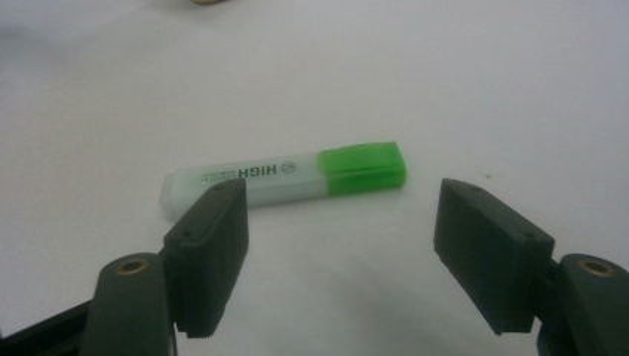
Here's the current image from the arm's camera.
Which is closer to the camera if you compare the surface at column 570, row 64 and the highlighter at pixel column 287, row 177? The highlighter at pixel column 287, row 177
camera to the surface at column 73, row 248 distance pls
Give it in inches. 6.4 inches
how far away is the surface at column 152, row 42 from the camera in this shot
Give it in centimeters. 29.2 centimeters
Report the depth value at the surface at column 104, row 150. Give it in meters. 0.209 meters
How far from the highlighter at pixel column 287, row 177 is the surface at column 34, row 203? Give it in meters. 0.147 meters
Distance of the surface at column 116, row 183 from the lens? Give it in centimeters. 18.9 centimeters
